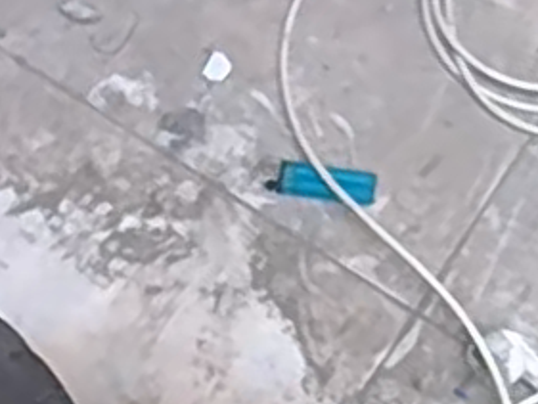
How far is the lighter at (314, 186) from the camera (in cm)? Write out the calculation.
Endpoints: (267, 180), (376, 196)
True size: about 7.6 cm
Size in pixels = sqrt((376 - 267)^2 + (196 - 180)^2) = 110 px
Focal length: about 1140 px
Depth = focal length * true size / size in pixels = 1140 * 7.6 / 110 = 78.8 cm
